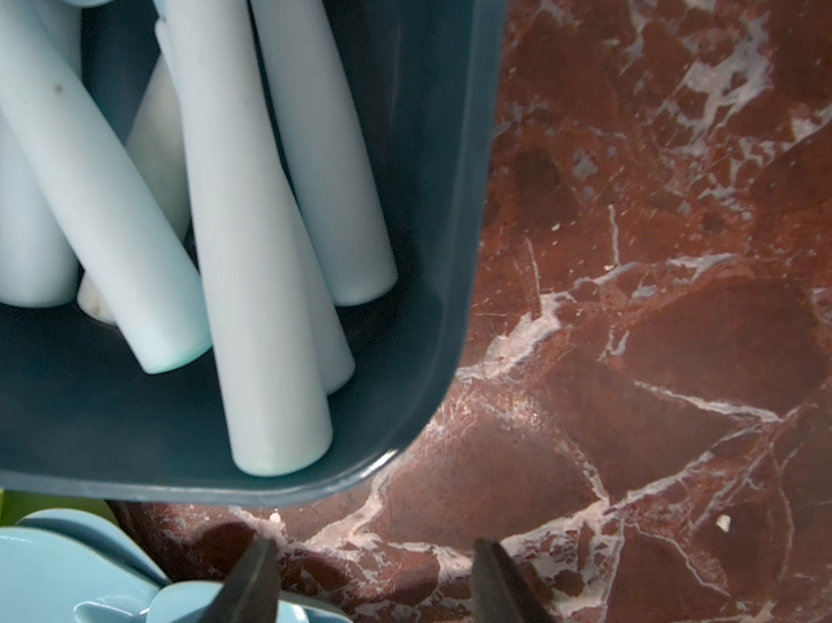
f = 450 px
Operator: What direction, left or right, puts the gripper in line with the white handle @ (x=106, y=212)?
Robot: left
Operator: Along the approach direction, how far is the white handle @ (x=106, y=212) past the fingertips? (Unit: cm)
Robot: ~5.1 centimeters
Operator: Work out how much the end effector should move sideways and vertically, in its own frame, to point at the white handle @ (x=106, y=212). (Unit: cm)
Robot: left: 7.0 centimeters, up: 5.5 centimeters
